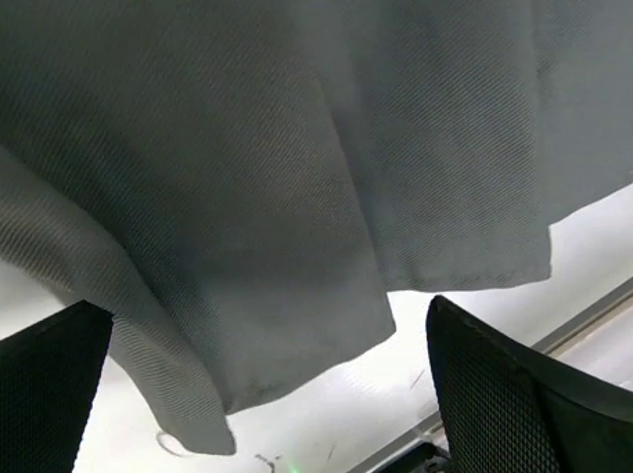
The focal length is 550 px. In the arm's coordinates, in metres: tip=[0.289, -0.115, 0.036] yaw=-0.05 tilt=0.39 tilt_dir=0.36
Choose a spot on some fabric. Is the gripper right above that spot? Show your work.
Fabric: at (236, 123)
Spot straight below the gripper: (254, 281)
Offset right in the image: about 0.000 m
Offset up in the image: about 0.046 m
Image right, in the arm's axes = (cos(yaw), sin(yaw)) = (cos(-0.05), sin(-0.05)) = (0.999, -0.050)
Image up, in the arm's axes = (-sin(yaw), cos(yaw)) = (0.050, 0.999)
Move = offset right * image right + offset up * image up = 0.000 * (0.999, -0.050) + 0.046 * (0.050, 0.999) = (0.002, 0.046) m
Goal = tip + move = (0.289, -0.115) + (0.002, 0.046) = (0.291, -0.069) m
Length of the move = sqrt(0.002^2 + 0.046^2) = 0.046 m
Lined up (within 0.02 m)? 0.046 >= 0.02, so no
